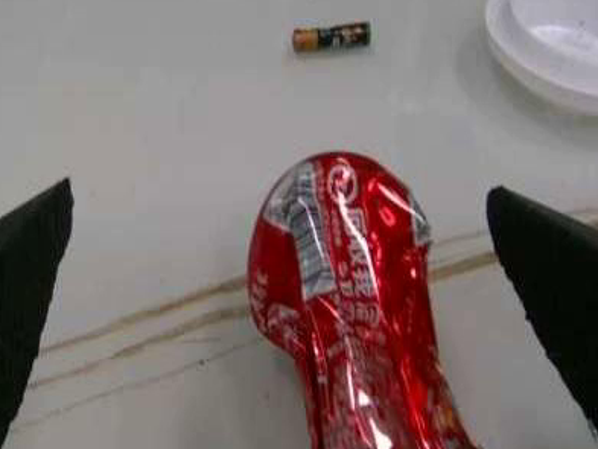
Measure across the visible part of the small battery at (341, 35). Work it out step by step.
Real size ≈ 4.4 cm
Opposite edges: (292, 41), (371, 33)
Size in the image = √((371 - 292)² + (41 - 33)²) = 79 px
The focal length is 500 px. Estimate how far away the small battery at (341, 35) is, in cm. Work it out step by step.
Depth = focal length × real size / size in the image = 500 × 4.4 / 79 = 27.8 cm
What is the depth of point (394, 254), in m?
0.138
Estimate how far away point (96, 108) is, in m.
0.266
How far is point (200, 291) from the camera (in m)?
0.198
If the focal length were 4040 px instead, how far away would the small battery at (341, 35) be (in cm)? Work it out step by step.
Depth = focal length × real size / size in the image = 4040 × 4.4 / 79 = 225.0 cm
